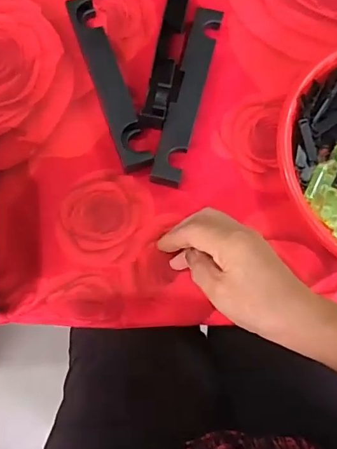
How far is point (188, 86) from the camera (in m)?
0.433
